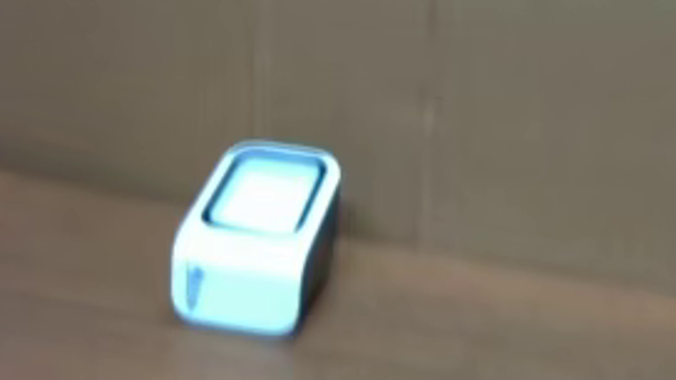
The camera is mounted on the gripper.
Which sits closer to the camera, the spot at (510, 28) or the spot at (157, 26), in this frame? spot at (510, 28)
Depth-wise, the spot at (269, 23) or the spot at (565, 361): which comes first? spot at (565, 361)
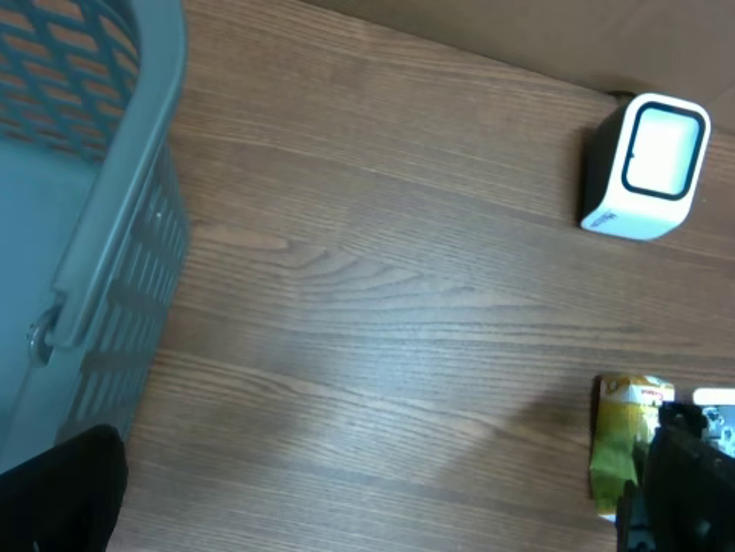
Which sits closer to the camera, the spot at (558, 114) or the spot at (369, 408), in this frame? spot at (369, 408)
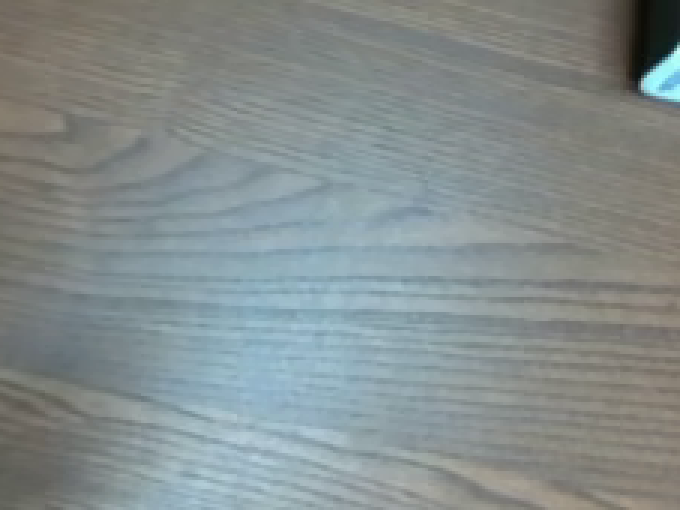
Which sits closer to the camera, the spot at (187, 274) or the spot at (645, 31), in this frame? spot at (187, 274)
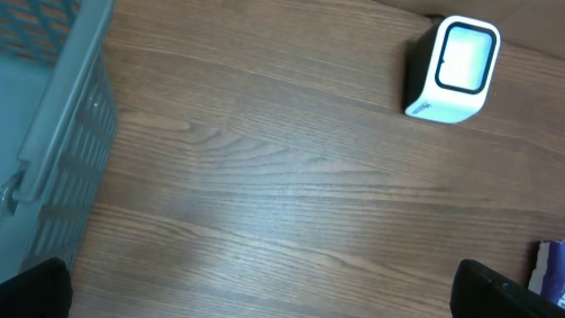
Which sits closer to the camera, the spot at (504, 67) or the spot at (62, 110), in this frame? spot at (62, 110)
